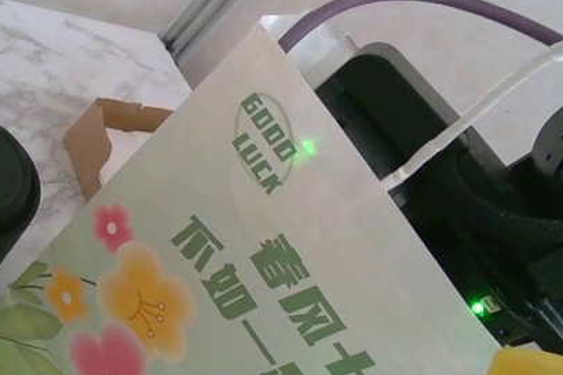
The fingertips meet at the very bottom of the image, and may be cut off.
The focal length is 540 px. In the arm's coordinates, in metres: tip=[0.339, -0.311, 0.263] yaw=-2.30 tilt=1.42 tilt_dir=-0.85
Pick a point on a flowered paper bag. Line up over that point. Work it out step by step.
Flowered paper bag: pixel (226, 356)
Spot straight below the gripper: below the image
Gap right in the image ≈ 0.072 m
Gap up in the image ≈ 0.075 m
Image right, in the arm's axes = (cos(yaw), sin(yaw)) = (cos(-2.30), sin(-2.30)) = (-0.666, -0.746)
Image up, in the arm's axes = (-sin(yaw), cos(yaw)) = (0.746, -0.666)
Move = gap right · image right + gap up · image up = 0.072 · (-0.666, -0.746) + 0.075 · (0.746, -0.666) = (0.008, -0.104) m
Target = tip + move = (0.339, -0.311) + (0.008, -0.104) = (0.347, -0.415) m
Distance to move = √(0.008² + (-0.104)²) = 0.104 m
Lined up before moving (within 0.02 m)? 0.104 ≥ 0.02, so no
